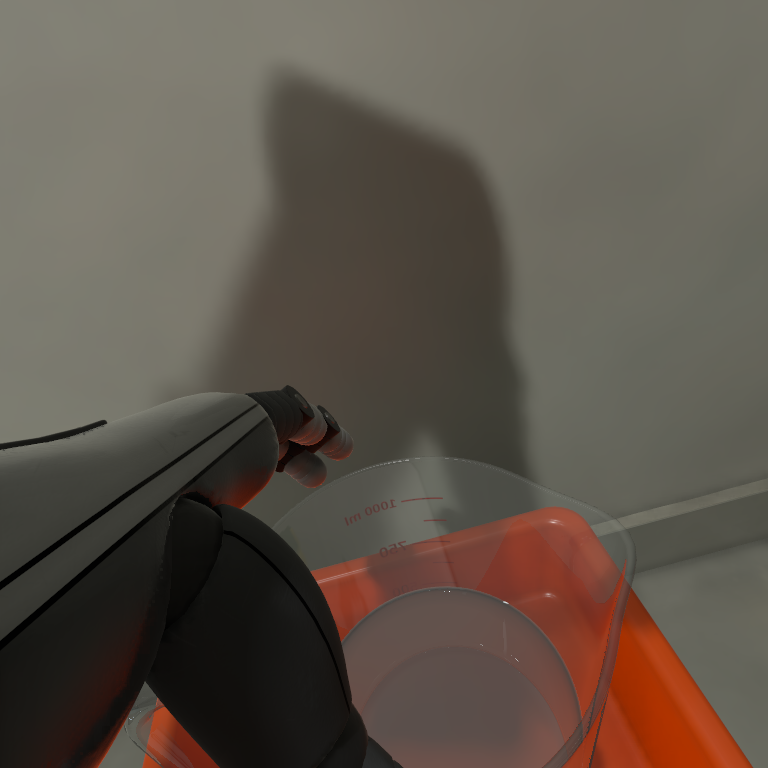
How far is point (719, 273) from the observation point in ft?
1.316

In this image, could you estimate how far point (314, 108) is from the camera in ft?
0.982

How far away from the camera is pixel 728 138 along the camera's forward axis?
0.347 metres

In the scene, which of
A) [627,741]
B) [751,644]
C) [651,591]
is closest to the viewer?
[627,741]

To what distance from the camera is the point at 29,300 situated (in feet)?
1.085

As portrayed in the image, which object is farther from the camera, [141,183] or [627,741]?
[141,183]

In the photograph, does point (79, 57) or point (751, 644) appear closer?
point (79, 57)

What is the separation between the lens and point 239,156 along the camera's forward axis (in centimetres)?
30.6

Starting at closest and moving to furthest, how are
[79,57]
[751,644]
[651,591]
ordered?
[79,57] < [751,644] < [651,591]

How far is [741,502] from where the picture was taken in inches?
21.16

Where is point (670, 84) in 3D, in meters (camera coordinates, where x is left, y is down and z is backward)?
(-0.185, -0.194, -0.323)

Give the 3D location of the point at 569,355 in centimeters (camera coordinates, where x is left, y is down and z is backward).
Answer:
(-15.6, -2.4, -42.0)

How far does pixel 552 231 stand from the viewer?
36.2cm

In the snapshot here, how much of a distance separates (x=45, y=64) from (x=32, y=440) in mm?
292

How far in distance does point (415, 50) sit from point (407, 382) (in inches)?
8.90

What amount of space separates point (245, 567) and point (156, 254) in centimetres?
30.2

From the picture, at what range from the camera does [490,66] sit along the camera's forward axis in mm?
302

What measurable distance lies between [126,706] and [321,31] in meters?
0.323

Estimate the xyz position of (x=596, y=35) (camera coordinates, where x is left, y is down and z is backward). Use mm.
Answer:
(-129, -211, -302)

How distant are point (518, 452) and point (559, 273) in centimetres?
17.2

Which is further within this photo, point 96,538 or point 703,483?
point 703,483

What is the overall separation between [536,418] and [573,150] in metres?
0.220

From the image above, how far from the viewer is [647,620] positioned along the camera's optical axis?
8.90 inches
